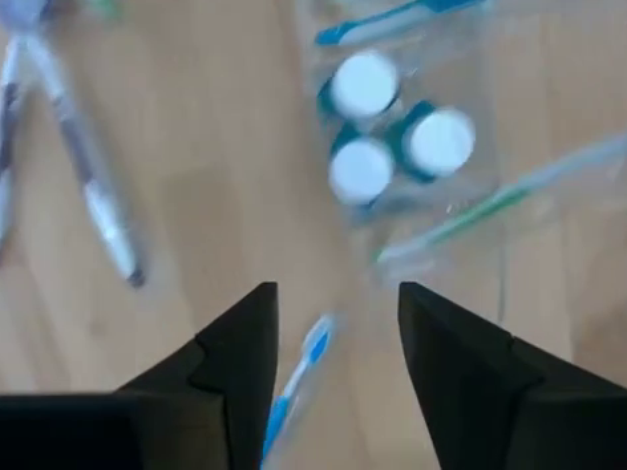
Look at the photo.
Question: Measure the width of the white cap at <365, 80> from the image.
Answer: 25 millimeters.

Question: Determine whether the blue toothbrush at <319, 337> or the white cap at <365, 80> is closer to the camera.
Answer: The white cap.

